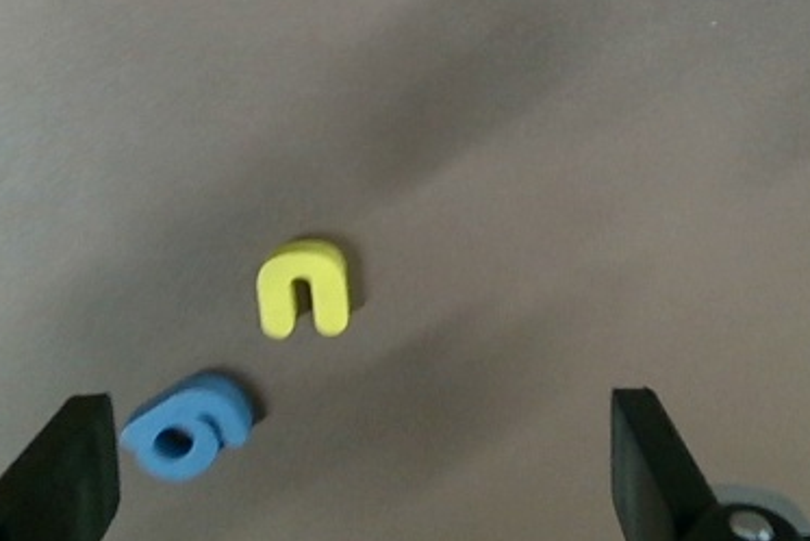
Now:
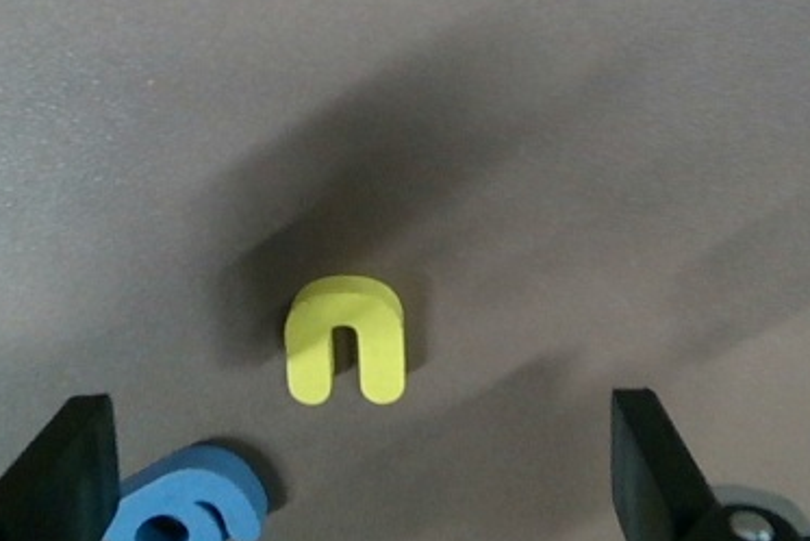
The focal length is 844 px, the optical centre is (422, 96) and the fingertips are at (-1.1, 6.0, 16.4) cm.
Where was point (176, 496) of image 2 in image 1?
[183, 412]
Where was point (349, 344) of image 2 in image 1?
[305, 292]
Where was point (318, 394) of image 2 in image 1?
[283, 331]
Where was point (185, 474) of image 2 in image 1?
[189, 395]
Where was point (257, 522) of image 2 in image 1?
[245, 431]
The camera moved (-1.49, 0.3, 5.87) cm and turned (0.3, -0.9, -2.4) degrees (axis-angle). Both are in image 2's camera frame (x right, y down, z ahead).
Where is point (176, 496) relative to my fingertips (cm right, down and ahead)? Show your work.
In image 1: (183, 412)
Lens distortion: small
Corrected for the turn = (183, 412) rotated by (-0.3, 0.9, 2.4) degrees = (184, 406)
Disparity in y = 406 - 496 = -90 px
Pixels from centre = 406 - 96 = 310 px
Depth = (focal length * move down - pixels from centre * move ahead) / disparity = (844 * 0.3 - 310 * 5.87) / (-90) = (253.2 - 1819.7) / (-90) = -1566.5 / (-90) = 17.4 cm
Right of the camera = (x - centre x) * depth / focal length = (176 - 422) * 17.4 / 844 = -5.1 cm
Down from the camera = (y - centre y) * depth / focal length = (496 - 96) * 17.4 / 844 = 8.2 cm
From the fingertips = (right, down, depth) - fingertips = (-5.1, 8.2, 17.4) - (-1.1, 6.0, 16.4) = (-4.0, 2.2, 1.0) cm
Is that point where the fingertips would close? no
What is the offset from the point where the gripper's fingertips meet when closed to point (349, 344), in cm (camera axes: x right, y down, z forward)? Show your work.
In image 1: (305, 292)
Lens distortion: small
Corrected for the turn = (305, 292) rotated by (-0.3, 0.9, 2.4) degrees = (310, 291)
Disparity in y = 291 - 344 = -53 px
Pixels from centre = 291 - 96 = 195 px
Depth = (focal length * move down - pixels from centre * move ahead) / disparity = (844 * 0.3 - 195 * 5.87) / (-53) = (253.2 - 1144.65) / (-53) = -891.45 / (-53) = 16.8 cm
Right of the camera = (x - centre x) * depth / focal length = (349 - 422) * 16.8 / 844 = -1.5 cm
Down from the camera = (y - centre y) * depth / focal length = (344 - 96) * 16.8 / 844 = 4.9 cm
From the fingertips = (right, down, depth) - fingertips = (-1.5, 4.9, 16.8) - (-1.1, 6.0, 16.4) = (-0.4, -1.1, 0.4) cm
Is that point where the fingertips would close? maybe
